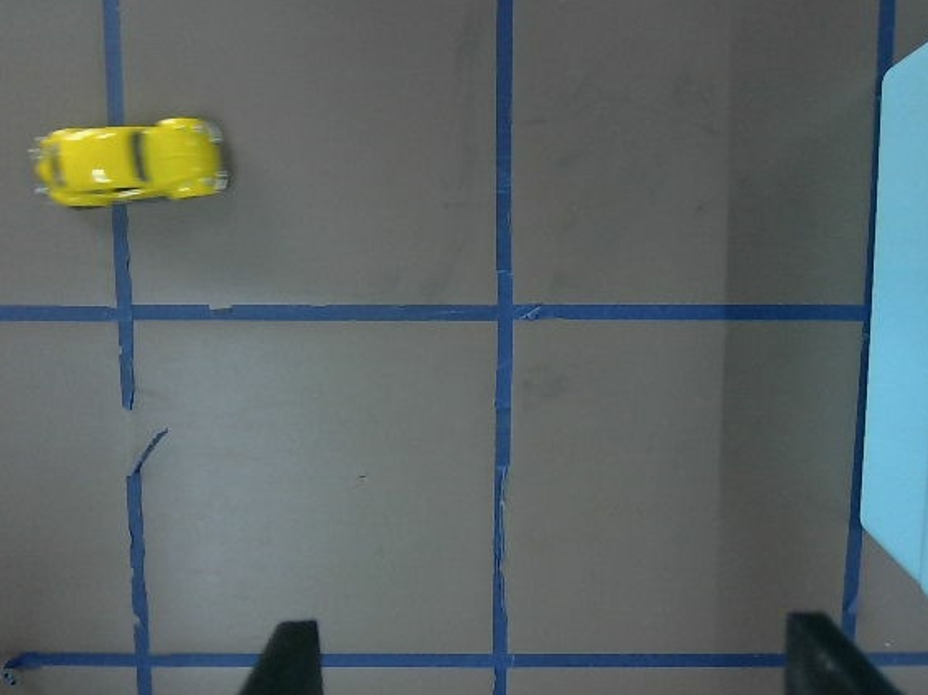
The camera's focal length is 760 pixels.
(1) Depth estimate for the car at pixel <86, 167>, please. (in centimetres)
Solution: 45.3 cm
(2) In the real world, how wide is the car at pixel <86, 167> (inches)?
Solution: 1.7 in
